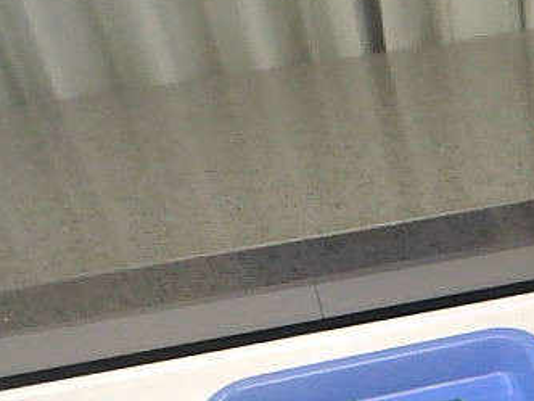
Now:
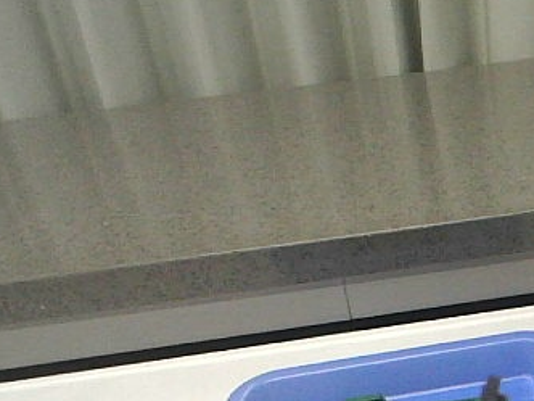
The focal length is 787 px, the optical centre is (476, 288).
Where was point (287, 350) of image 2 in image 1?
[260, 353]
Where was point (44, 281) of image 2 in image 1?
[6, 294]
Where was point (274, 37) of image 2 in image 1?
[231, 22]
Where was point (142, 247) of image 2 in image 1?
[105, 254]
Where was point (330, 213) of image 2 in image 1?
[297, 211]
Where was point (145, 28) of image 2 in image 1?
[96, 15]
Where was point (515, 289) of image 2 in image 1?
[487, 280]
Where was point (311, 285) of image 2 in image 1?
[281, 286]
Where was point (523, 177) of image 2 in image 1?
[491, 167]
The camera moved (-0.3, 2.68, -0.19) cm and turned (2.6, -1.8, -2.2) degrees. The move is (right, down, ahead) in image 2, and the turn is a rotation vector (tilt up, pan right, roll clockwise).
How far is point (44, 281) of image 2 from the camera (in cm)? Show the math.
Match in image 1: (6, 294)
Lens distortion: too large to triangulate
Depth ≈ 66.5 cm
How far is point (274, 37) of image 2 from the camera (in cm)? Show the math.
Match in image 1: (231, 22)
Lens distortion: small
With the camera's turn undone = (231, 22) rotated by (-2.6, 1.8, 2.2) degrees = (271, 55)
Shift in y = 55 - 37 = 18 px
Pixels from centre = 55 - 288 = -233 px
Depth = (focal length * move down - pixels from centre * move ahead) / shift = (787 * 2.68 - (-233) * (-0.19)) / 18 = (2109.16 - 44.27) / 18 = 2064.89 / 18 = 114.7 cm
